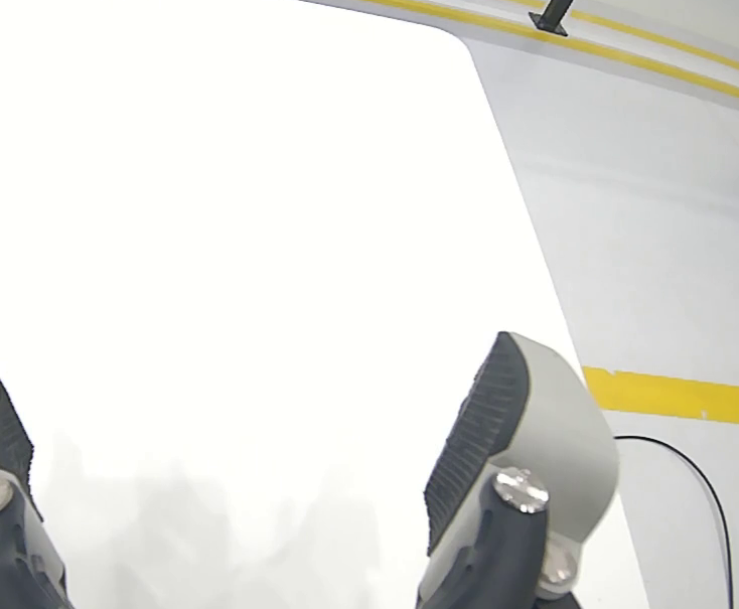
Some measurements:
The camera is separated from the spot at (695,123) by 212.2 cm.
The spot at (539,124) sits 175.7 cm from the camera.
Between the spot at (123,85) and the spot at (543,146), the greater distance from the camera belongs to the spot at (543,146).
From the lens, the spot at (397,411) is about 23.1 cm away.
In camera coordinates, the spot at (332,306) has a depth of 24.9 cm.
